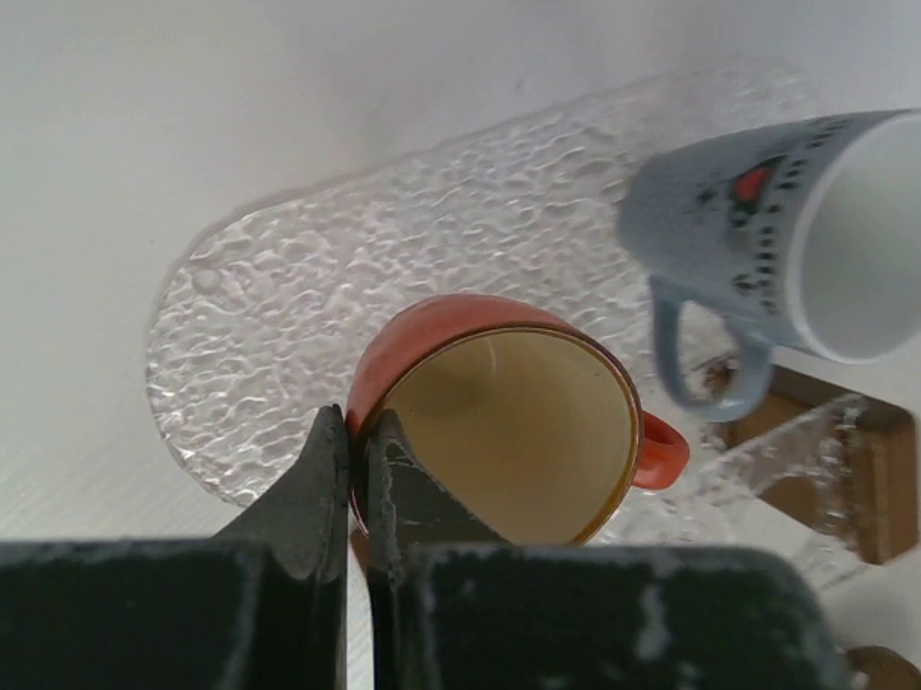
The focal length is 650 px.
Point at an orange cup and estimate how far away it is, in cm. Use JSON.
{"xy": [510, 395], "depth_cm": 16.2}
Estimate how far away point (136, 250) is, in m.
0.209
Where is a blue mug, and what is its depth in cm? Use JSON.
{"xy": [800, 224], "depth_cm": 16.5}
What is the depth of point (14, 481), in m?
0.217
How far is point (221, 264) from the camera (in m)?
0.217
